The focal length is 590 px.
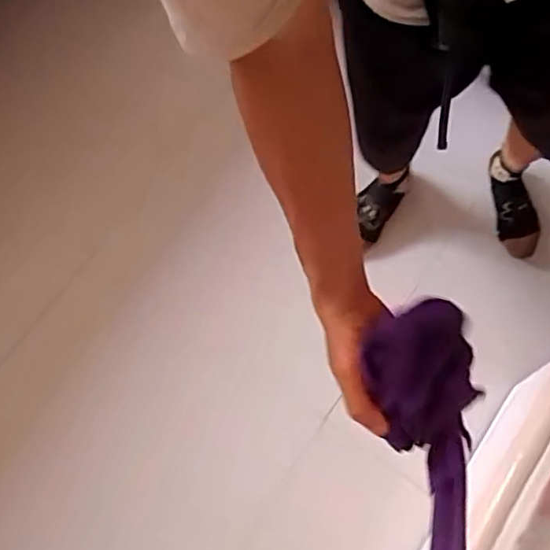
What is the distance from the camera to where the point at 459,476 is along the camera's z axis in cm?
45.4

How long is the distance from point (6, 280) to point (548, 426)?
1408 millimetres

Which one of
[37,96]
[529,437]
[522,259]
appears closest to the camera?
[529,437]

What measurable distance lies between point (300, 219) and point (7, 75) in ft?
4.172

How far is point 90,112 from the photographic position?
1709 mm

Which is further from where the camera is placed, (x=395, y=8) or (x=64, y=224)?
(x=64, y=224)

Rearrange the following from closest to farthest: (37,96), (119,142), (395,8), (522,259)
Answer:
(395,8)
(522,259)
(37,96)
(119,142)

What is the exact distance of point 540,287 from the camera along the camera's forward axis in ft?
3.791

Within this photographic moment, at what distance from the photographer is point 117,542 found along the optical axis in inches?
45.28

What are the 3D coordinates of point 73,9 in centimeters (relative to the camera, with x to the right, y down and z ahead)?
(-50.1, -66.2, 153.9)

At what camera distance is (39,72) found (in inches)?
61.26

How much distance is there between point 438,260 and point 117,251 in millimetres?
868

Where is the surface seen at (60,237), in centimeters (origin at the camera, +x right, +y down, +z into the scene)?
(-58.4, -10.1, 165.0)

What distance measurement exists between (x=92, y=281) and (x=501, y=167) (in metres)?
1.004

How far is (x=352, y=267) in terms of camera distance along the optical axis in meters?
0.490

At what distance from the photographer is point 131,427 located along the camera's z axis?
1.202 m

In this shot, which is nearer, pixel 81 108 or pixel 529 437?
pixel 529 437

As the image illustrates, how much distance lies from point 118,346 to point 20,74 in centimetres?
73.1

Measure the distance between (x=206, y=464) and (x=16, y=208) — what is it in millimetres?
844

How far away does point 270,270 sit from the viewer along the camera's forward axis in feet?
4.378

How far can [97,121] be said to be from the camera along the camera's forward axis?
1732mm

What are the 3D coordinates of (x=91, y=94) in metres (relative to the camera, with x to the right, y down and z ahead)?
(-0.506, -0.499, 1.692)

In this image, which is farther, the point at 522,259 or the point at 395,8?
the point at 522,259
